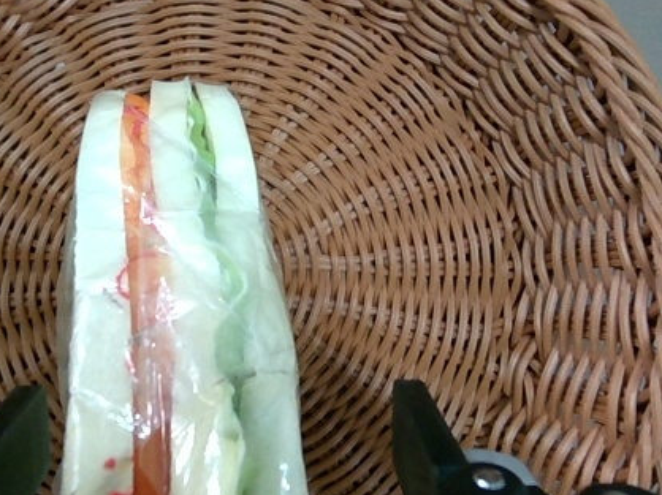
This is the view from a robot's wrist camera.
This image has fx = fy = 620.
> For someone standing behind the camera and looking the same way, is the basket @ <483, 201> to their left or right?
Right
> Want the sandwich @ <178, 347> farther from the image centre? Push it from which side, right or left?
Right
